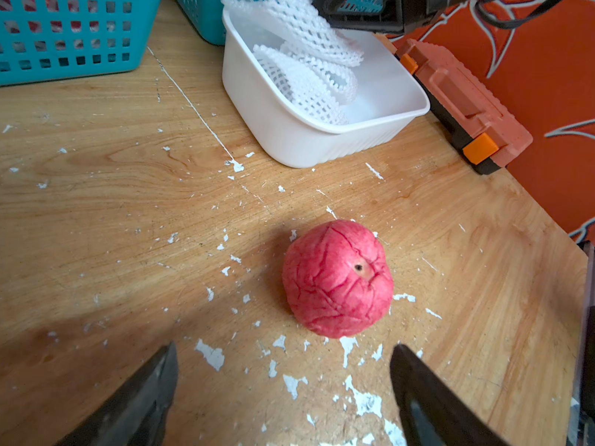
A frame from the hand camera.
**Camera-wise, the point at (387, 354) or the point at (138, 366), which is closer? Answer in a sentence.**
Looking at the point at (387, 354) and the point at (138, 366), what sits nearer the lens is the point at (138, 366).

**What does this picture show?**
It shows a wrinkled pinkish-red, fruit-like object on a scuffed wooden table in front of a gripper, with plastic containers behind it.

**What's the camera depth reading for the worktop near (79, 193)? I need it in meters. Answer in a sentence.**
In camera coordinates, the worktop near (79, 193) has a depth of 0.153 m.

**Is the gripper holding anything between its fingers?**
No, the gripper's fingers are open and empty.

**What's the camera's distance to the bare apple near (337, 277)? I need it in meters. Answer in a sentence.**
The photo places the bare apple near (337, 277) at a depth of 0.140 m.

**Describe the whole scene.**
A wrinkled, round, pinkish-red object that looks like a fruit sits on a worn wooden surface with chipped patches. Behind it are a white plastic container holding white mesh material, teal baskets, and a red and black item with orange parts. Two dark gripper fingers reach in from the bottom of the view.

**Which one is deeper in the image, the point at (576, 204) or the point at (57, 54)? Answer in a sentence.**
Seen from the camera, of the point at (57, 54) and the point at (576, 204) the further one is the point at (576, 204).

